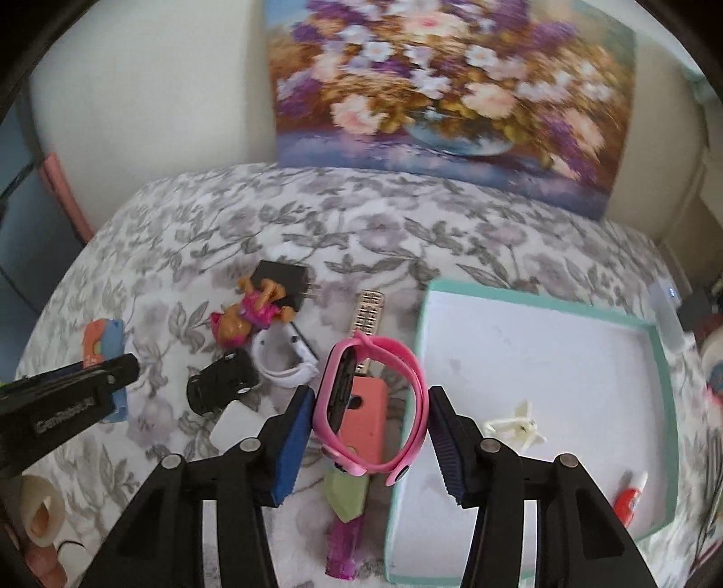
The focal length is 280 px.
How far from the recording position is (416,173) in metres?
0.399

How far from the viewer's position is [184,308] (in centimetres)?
26.9

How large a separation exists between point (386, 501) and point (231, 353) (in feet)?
0.532

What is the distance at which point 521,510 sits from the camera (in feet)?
0.151

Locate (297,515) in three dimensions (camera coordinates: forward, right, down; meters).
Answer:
(0.160, -0.050, 0.142)

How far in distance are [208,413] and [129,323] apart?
0.670ft

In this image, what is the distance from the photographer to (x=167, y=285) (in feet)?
0.958

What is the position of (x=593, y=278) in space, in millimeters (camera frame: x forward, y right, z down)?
(268, 294, -51)

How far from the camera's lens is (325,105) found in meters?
0.344

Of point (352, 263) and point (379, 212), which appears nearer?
point (352, 263)

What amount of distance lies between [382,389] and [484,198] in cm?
32.3

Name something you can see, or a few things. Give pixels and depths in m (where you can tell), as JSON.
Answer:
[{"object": "pink watch", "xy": [375, 407], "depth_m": 0.186}, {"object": "tray", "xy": [660, 362]}]

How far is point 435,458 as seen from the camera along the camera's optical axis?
0.584ft

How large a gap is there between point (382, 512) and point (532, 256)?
312 millimetres

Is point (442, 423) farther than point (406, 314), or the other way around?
point (406, 314)

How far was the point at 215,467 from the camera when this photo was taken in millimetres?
65

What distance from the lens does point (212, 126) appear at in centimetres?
44.4

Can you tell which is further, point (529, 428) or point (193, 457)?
point (193, 457)
